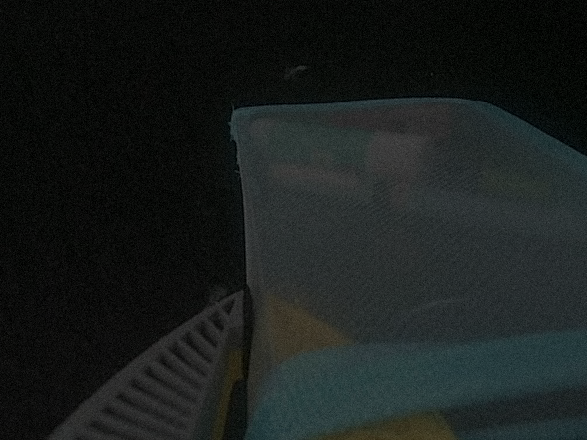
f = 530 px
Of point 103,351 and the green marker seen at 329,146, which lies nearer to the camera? The green marker seen at 329,146
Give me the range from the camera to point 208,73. 0.279 m
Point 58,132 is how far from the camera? 0.279 m
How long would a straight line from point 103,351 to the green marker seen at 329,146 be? 0.162 m
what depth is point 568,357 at 0.099 m
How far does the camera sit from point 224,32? 0.278 m
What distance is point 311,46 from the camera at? 0.278 m
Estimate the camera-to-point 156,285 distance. 0.284 m
